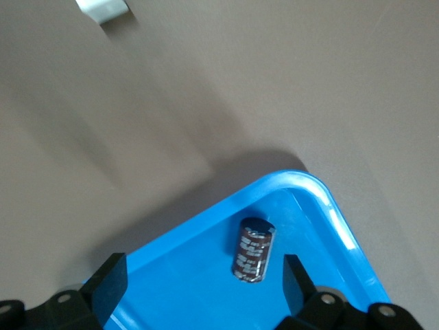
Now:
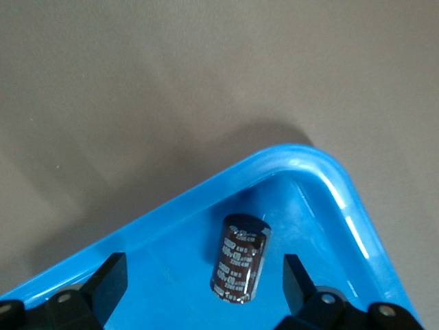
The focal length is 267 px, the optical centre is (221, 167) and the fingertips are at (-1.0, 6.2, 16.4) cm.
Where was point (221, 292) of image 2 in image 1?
[240, 275]
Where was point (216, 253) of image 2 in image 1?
[235, 246]
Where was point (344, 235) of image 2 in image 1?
[329, 232]
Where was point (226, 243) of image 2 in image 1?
[243, 240]
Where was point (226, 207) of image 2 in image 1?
[242, 213]
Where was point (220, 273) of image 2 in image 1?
[239, 262]
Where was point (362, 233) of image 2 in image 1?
[342, 231]
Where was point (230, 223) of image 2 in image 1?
[245, 226]
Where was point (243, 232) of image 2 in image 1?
[255, 232]
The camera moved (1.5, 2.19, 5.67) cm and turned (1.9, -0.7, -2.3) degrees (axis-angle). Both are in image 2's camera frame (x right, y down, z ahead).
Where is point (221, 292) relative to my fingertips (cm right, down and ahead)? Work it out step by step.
Match in image 1: (240, 275)
Lens distortion: small
With the camera's turn undone = (240, 275) rotated by (-1.9, 0.7, 2.3) degrees = (239, 286)
Disparity in x = 239 - 221 = 18 px
Pixels from centre = 239 - 221 = 18 px
Depth = (focal length * move right - pixels from centre * move ahead) / disparity = (267 * 1.5 - 18 * 5.67) / 18 = (400.5 - 102.06) / 18 = 298.44 / 18 = 16.6 cm
Right of the camera = (x - centre x) * depth / focal length = (221 - 221) * 16.6 / 267 = 0.0 cm
Down from the camera = (y - centre y) * depth / focal length = (292 - 167) * 16.6 / 267 = 7.8 cm
From the fingertips = (right, down, depth) - fingertips = (0.0, 7.8, 16.6) - (-1.0, 6.2, 16.4) = (1.0, 1.6, 0.2) cm
Between the fingers? maybe
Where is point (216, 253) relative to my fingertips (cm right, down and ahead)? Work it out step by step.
Match in image 1: (235, 246)
Lens distortion: small
With the camera's turn undone = (235, 246) rotated by (-1.9, 0.7, 2.3) degrees = (235, 256)
Disparity in x = 235 - 216 = 19 px
Pixels from centre = 235 - 221 = 14 px
Depth = (focal length * move right - pixels from centre * move ahead) / disparity = (267 * 1.5 - 14 * 5.67) / 19 = (400.5 - 79.38) / 19 = 321.12 / 19 = 16.9 cm
Right of the camera = (x - centre x) * depth / focal length = (216 - 221) * 16.9 / 267 = -0.3 cm
Down from the camera = (y - centre y) * depth / focal length = (253 - 167) * 16.9 / 267 = 5.4 cm
From the fingertips = (right, down, depth) - fingertips = (-0.3, 5.4, 16.9) - (-1.0, 6.2, 16.4) = (0.7, -0.8, 0.5) cm
Between the fingers? maybe
